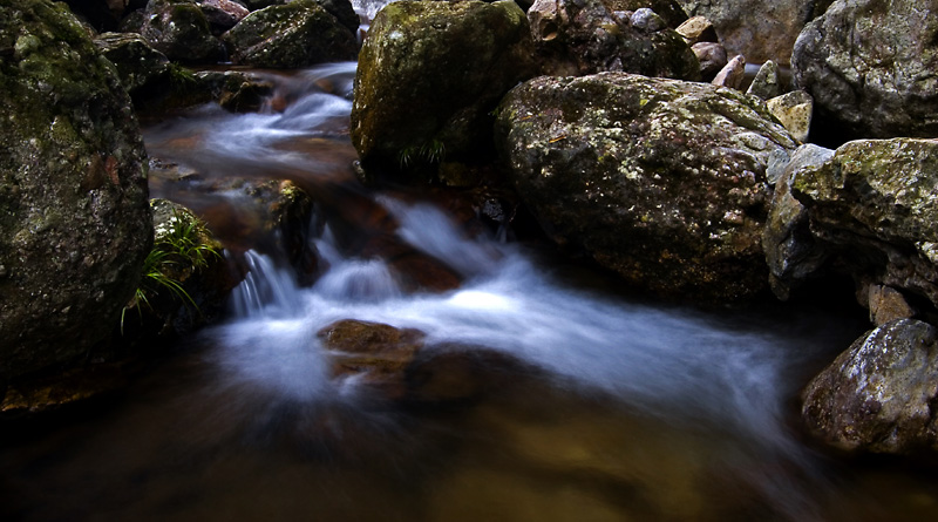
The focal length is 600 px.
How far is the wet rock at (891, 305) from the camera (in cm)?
365.2
